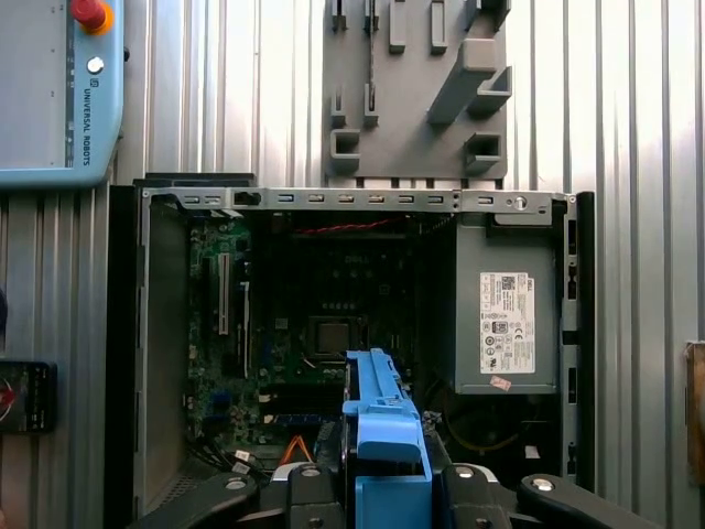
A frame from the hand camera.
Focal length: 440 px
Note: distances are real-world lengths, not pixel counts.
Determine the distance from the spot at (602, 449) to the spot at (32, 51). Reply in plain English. About 30.0 in apart.
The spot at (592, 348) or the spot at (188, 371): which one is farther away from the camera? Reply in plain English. My answer is the spot at (188, 371).
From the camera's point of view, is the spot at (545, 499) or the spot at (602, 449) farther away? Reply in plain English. Probably the spot at (602, 449).
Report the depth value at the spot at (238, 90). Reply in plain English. Estimated at 19.4 in.
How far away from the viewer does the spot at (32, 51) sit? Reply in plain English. About 18.0 in from the camera.
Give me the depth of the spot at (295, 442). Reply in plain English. Estimated at 17.2 in.
